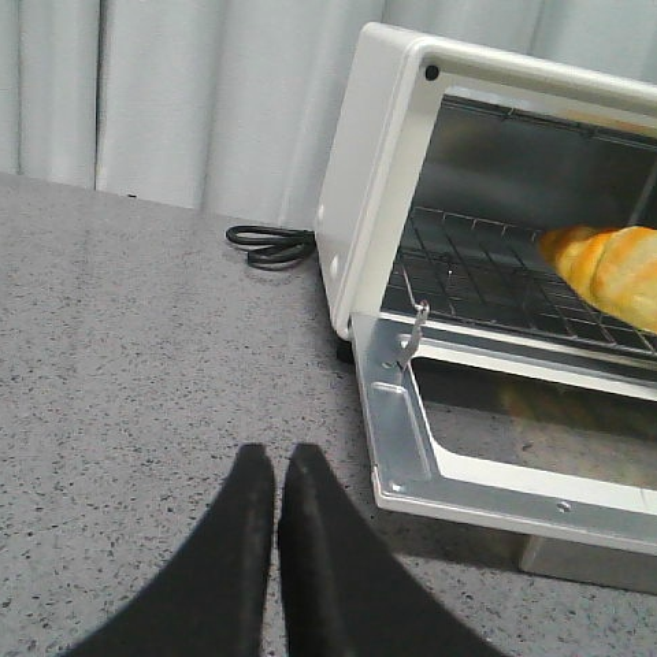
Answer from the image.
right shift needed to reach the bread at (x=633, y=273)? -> yep
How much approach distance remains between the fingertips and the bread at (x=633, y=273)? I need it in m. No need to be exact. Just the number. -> 0.27
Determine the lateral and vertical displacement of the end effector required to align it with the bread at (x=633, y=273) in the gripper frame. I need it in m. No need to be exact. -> right: 0.21 / down: 0.05
